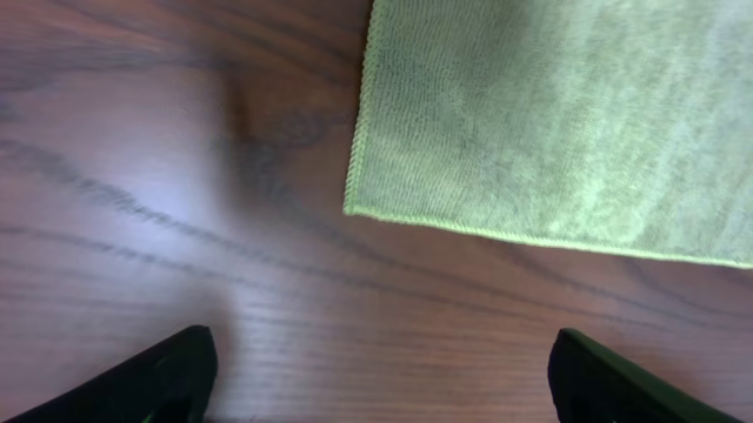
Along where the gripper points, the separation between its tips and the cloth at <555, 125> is 4in.
